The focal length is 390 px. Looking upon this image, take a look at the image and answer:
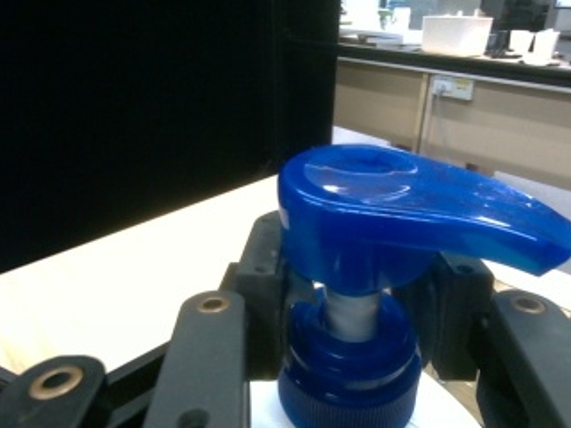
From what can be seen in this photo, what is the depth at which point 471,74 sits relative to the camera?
106.0cm

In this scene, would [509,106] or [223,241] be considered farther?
[509,106]

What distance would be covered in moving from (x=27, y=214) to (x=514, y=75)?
4.742ft

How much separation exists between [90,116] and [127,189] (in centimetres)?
28.0

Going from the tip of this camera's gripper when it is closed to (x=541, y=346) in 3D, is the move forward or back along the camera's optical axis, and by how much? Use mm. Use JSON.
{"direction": "back", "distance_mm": 54}

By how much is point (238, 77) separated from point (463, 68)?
2.683ft

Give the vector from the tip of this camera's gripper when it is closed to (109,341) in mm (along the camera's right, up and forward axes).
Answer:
(-190, -118, 281)

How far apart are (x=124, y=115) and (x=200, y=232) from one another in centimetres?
89.7

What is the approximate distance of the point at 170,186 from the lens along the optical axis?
1502 millimetres

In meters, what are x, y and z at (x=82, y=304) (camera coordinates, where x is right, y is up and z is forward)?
(-0.224, -0.100, 0.443)

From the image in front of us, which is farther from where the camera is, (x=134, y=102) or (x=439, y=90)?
(x=439, y=90)

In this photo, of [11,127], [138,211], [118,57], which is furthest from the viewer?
[138,211]

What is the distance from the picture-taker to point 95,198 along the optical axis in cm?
133.7

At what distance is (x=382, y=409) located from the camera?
7.2 cm

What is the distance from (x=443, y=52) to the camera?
1595mm

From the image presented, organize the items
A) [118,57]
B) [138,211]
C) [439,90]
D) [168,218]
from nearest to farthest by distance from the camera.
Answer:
[168,218] → [118,57] → [138,211] → [439,90]

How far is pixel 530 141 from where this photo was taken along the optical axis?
142.0 cm

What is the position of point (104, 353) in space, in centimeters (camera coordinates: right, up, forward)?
(-17.3, -13.4, 38.0)

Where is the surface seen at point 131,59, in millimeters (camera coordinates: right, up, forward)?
(-484, 486, 1247)

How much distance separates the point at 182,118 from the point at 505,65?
105.5 centimetres

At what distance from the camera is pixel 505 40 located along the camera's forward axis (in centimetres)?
171.2

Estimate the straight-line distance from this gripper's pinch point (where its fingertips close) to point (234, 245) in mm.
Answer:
441

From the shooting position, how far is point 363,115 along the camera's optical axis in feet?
6.38

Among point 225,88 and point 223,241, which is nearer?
point 223,241

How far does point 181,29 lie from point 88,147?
49.2cm

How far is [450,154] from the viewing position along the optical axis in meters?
1.68

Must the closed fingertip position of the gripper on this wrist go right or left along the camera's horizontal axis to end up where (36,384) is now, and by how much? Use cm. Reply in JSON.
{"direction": "left", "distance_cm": 5.1}
